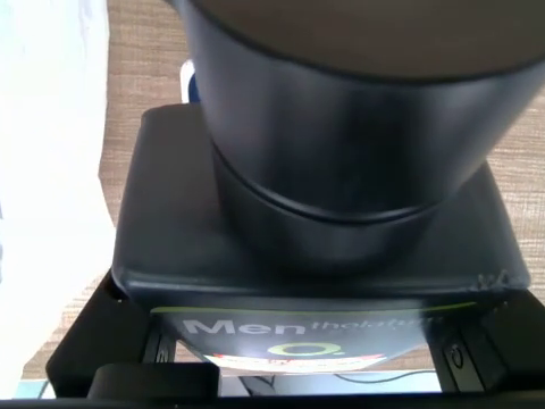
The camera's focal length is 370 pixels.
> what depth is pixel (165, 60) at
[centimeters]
approximately 24.1 centimeters
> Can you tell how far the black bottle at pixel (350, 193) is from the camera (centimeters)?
approximately 4.9 centimeters
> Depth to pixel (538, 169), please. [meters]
approximately 0.287 meters
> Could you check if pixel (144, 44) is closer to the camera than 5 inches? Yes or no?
no
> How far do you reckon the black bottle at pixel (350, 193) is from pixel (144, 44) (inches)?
approximately 9.3 inches
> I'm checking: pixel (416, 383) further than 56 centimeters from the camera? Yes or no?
no
